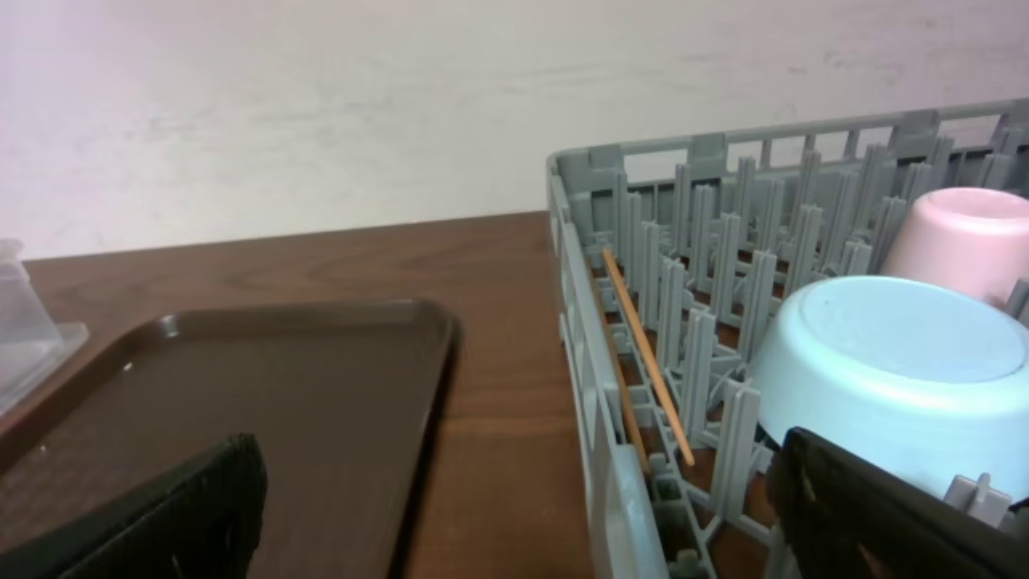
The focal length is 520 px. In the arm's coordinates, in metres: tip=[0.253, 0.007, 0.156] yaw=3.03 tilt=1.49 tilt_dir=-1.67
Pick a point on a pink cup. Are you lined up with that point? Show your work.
Pink cup: pixel (959, 250)
Going straight down, the gripper lands: below the image
Error right in the image ≈ 0.228 m
Error up in the image ≈ 0.185 m
Image right, in the arm's axes = (cos(yaw), sin(yaw)) = (cos(3.03), sin(3.03)) = (-0.994, 0.111)
Image up, in the arm's axes = (-sin(yaw), cos(yaw)) = (-0.111, -0.994)
Move = error right × image right + error up × image up = 0.228 × (-0.994, 0.111) + 0.185 × (-0.111, -0.994) = (-0.247, -0.159) m
Target = tip + move = (0.253, 0.007) + (-0.247, -0.159) = (0.006, -0.152) m
Distance to move = √((-0.247)² + (-0.159)²) = 0.294 m
Lined up (within 0.02 m)? 0.294 ≥ 0.02, so no
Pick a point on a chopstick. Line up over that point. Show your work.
Chopstick: pixel (608, 258)
Going straight down, the gripper lands: below the image
Error right in the image ≈ 0.066 m
Error up in the image ≈ 0.356 m
Image right, in the arm's axes = (cos(yaw), sin(yaw)) = (cos(3.03), sin(3.03)) = (-0.994, 0.111)
Image up, in the arm's axes = (-sin(yaw), cos(yaw)) = (-0.111, -0.994)
Move = error right × image right + error up × image up = 0.066 × (-0.994, 0.111) + 0.356 × (-0.111, -0.994) = (-0.105, -0.347) m
Target = tip + move = (0.253, 0.007) + (-0.105, -0.347) = (0.148, -0.340) m
Distance to move = √((-0.105)² + (-0.347)²) = 0.363 m
Lined up to begin with (within 0.02 m)? 0.363 ≥ 0.02, so no
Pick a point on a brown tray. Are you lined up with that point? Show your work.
Brown tray: pixel (315, 377)
Going straight down, the gripper lands: below the image
Error right in the image ≈ -0.173 m
Error up in the image ≈ 0.244 m
Image right, in the arm's axes = (cos(yaw), sin(yaw)) = (cos(3.03), sin(3.03)) = (-0.994, 0.111)
Image up, in the arm's axes = (-sin(yaw), cos(yaw)) = (-0.111, -0.994)
Move = error right × image right + error up × image up = -0.173 × (-0.994, 0.111) + 0.244 × (-0.111, -0.994) = (0.145, -0.262) m
Target = tip + move = (0.253, 0.007) + (0.145, -0.262) = (0.398, -0.255) m
Distance to move = √(0.145² + (-0.262)²) = 0.299 m
Lined up (within 0.02 m)? 0.299 ≥ 0.02, so no
